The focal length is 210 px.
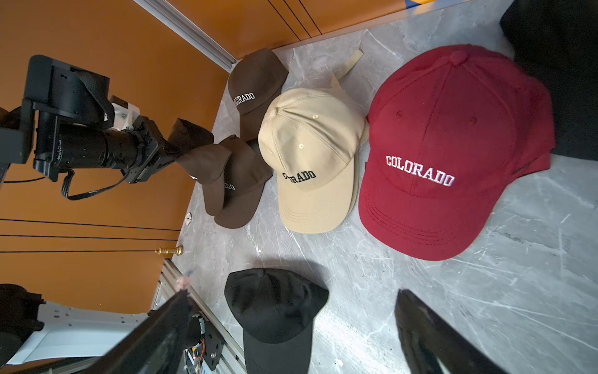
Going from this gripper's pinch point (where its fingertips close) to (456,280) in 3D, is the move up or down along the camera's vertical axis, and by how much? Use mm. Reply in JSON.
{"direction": "down", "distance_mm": 69}

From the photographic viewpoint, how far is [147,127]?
351 millimetres

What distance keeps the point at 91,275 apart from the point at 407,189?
86.8 centimetres

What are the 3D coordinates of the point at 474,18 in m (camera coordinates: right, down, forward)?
(0.285, -0.239, 0.327)

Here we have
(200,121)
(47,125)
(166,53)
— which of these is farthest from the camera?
(200,121)

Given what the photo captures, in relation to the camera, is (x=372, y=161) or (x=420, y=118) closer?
(x=420, y=118)

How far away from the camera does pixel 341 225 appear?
0.386 metres

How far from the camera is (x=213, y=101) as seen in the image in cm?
78.9

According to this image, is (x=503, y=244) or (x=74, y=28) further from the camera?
(x=74, y=28)

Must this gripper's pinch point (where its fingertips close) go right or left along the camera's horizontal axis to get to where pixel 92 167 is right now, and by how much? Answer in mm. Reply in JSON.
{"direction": "left", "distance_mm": 284}

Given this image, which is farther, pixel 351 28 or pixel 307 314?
pixel 351 28

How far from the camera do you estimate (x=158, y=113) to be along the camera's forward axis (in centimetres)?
67.1

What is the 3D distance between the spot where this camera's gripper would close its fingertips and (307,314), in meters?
0.322

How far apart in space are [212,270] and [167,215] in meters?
0.294

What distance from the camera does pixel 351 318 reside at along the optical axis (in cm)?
34.1

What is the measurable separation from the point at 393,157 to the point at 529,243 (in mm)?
175

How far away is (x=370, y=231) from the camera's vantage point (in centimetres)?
31.7

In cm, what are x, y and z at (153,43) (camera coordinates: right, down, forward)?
(-42.0, -39.1, 63.2)

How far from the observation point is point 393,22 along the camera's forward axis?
16.19 inches

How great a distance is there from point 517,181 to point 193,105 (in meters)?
0.830

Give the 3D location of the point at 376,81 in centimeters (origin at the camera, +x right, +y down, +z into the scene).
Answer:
(16.4, -18.3, 40.6)

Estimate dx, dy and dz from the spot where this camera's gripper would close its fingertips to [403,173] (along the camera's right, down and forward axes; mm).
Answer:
(142, -61, 174)

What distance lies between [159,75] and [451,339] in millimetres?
832

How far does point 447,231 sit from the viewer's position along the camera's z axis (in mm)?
265

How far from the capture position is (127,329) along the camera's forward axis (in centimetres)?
40.2

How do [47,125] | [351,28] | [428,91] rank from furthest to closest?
[351,28], [47,125], [428,91]

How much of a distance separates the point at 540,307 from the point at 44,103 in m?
0.598
